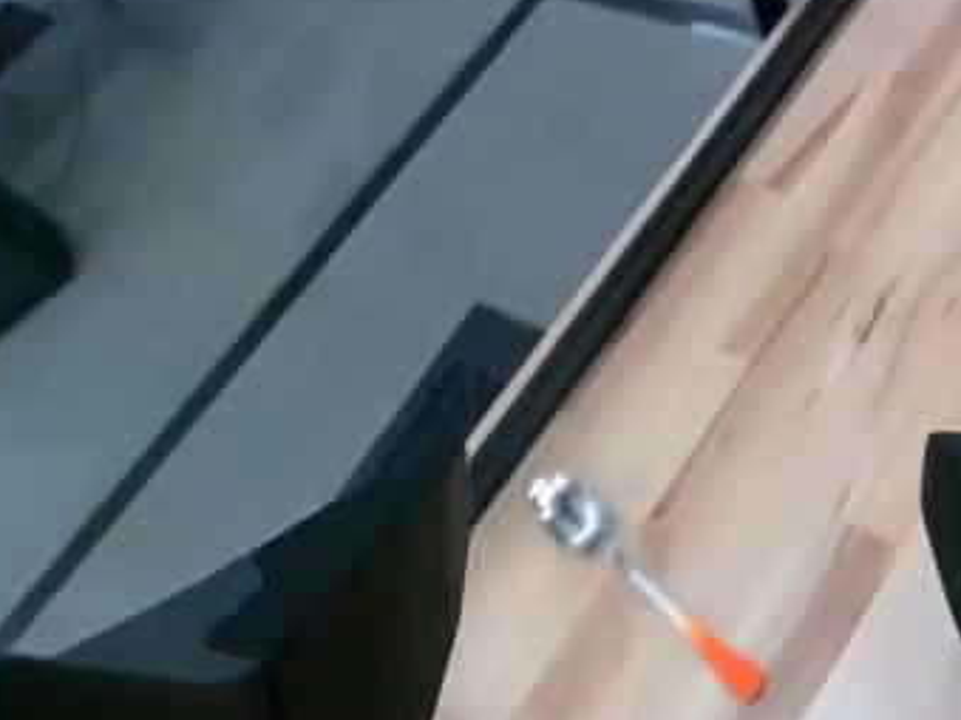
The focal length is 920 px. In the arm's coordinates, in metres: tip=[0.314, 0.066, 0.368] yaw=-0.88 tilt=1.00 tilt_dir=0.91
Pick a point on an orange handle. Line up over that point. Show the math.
Orange handle: pixel (744, 676)
Going straight down, the gripper lands: below the image
Offset right in the image ≈ -0.074 m
Offset up in the image ≈ 0.073 m
Image right, in the arm's axes = (cos(yaw), sin(yaw)) = (cos(-0.88), sin(-0.88)) = (0.637, -0.771)
Image up, in the arm's axes = (-sin(yaw), cos(yaw)) = (0.771, 0.637)
Move = offset right × image right + offset up × image up = -0.074 × (0.637, -0.771) + 0.073 × (0.771, 0.637) = (0.009, 0.104) m
Target = tip + move = (0.314, 0.066) + (0.009, 0.104) = (0.323, 0.170) m
Distance to move = √(0.009² + 0.104²) = 0.104 m
Lined up before the move (within 0.02 m)? 0.104 ≥ 0.02, so no
